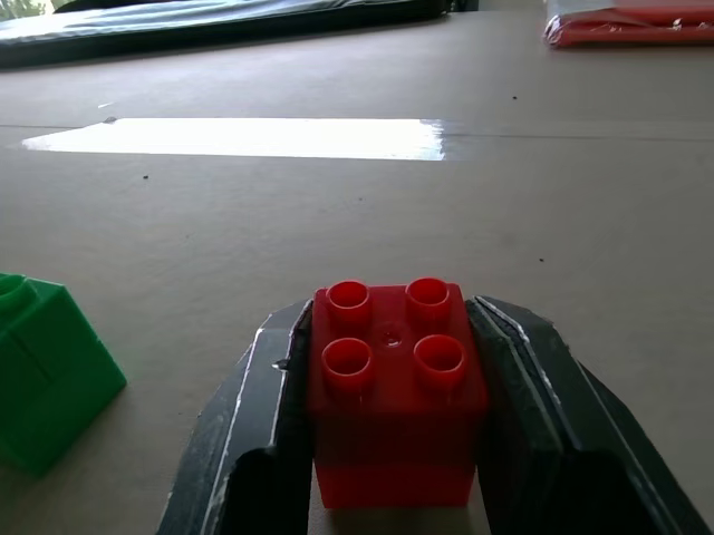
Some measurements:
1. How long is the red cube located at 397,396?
Looks like 0.043 m.
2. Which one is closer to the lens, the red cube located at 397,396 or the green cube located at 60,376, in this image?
The red cube, I think.
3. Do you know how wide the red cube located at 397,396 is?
Looks like 0.029 m.
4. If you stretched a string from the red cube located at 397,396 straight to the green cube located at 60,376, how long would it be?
Approximately 0.082 m.
